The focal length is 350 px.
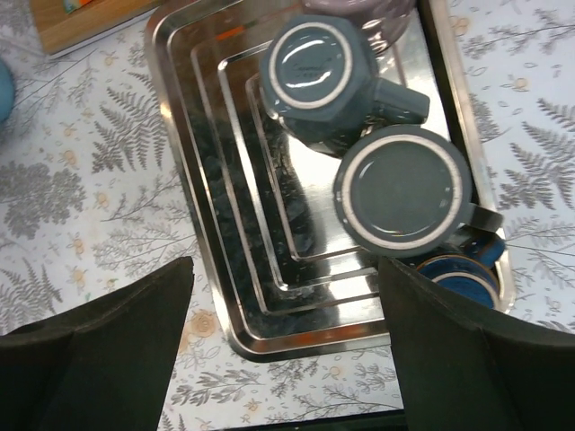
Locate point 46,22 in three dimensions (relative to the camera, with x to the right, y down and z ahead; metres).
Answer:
(-0.242, -0.197, 0.350)

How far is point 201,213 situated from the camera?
34.1cm

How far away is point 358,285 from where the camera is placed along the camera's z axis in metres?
0.317

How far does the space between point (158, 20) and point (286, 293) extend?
0.927 ft

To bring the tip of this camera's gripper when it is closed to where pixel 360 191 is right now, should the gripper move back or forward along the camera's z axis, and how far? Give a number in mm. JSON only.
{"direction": "forward", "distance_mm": 73}

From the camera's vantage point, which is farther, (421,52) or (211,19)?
(211,19)

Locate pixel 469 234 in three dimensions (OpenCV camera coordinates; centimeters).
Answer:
(13.7, 1.2, 26.5)

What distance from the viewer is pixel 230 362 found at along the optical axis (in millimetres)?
357

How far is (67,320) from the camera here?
0.270 feet

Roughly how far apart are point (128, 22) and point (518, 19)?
0.343 meters

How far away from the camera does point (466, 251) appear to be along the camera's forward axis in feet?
0.821

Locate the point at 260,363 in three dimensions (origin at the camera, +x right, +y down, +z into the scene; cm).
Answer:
(-2.6, 13.8, 33.8)

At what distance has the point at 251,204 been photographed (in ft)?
1.092

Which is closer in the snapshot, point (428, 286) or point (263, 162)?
point (428, 286)

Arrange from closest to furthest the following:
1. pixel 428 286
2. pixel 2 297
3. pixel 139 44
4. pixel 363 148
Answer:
1. pixel 428 286
2. pixel 363 148
3. pixel 139 44
4. pixel 2 297

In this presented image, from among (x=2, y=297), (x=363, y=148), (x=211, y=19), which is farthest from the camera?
(x=2, y=297)

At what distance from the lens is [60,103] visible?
37.2cm

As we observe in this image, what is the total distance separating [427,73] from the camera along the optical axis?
0.284m

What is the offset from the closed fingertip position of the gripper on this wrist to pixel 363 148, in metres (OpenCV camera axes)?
(0.048, -0.063, 0.071)

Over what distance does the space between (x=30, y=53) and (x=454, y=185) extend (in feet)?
1.436

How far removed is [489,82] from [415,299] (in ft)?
0.816

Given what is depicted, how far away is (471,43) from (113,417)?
32.7 centimetres

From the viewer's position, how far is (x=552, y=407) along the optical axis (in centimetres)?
5.5

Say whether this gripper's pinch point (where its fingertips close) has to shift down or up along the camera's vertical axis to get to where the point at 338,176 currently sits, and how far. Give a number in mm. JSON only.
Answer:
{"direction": "up", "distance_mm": 47}

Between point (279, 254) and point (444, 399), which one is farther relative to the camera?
point (279, 254)

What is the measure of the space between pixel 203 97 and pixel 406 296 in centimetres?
28.5

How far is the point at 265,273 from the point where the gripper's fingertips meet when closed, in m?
0.191
